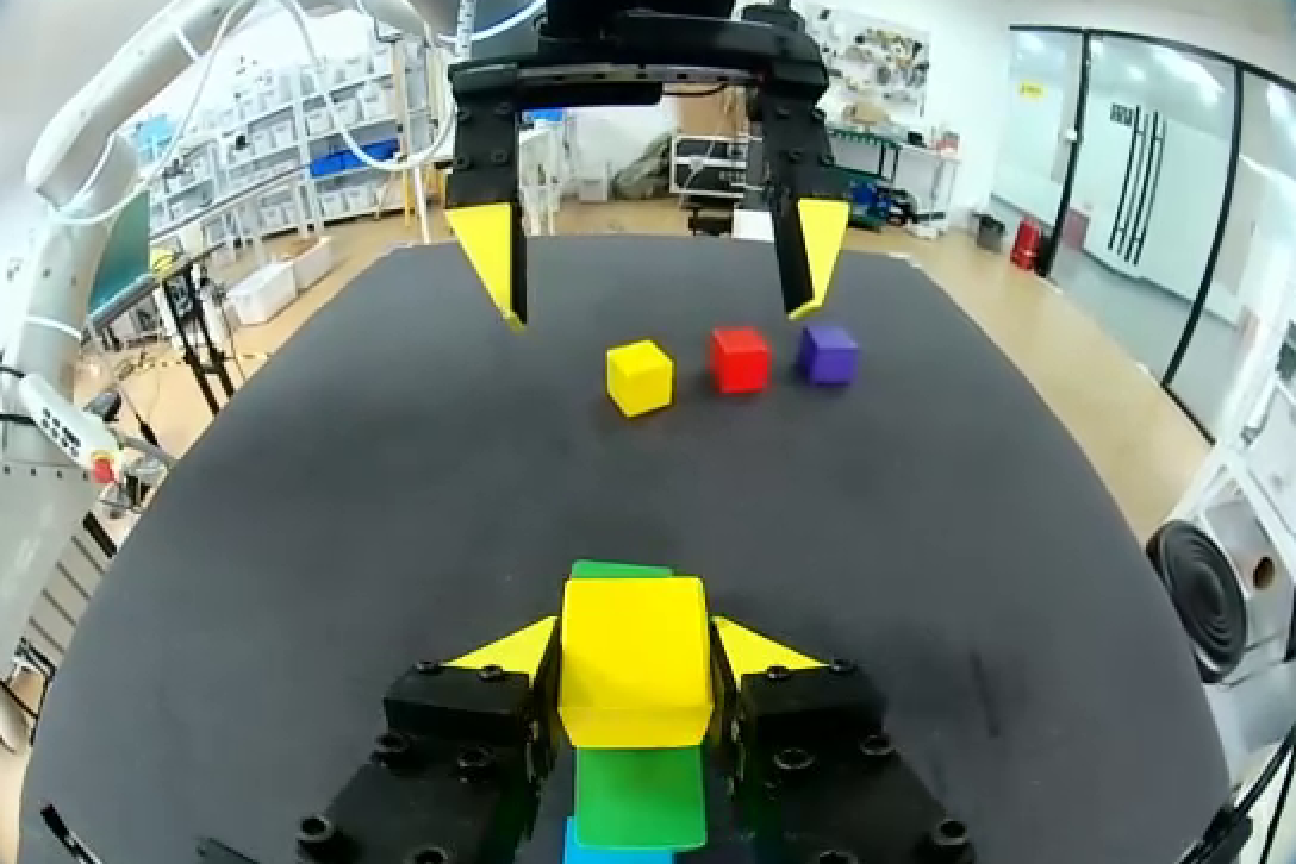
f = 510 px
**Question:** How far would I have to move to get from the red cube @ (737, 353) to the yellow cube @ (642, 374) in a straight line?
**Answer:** roughly 6cm

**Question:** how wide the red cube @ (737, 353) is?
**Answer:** roughly 4cm

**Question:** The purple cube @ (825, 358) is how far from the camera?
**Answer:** roughly 32cm

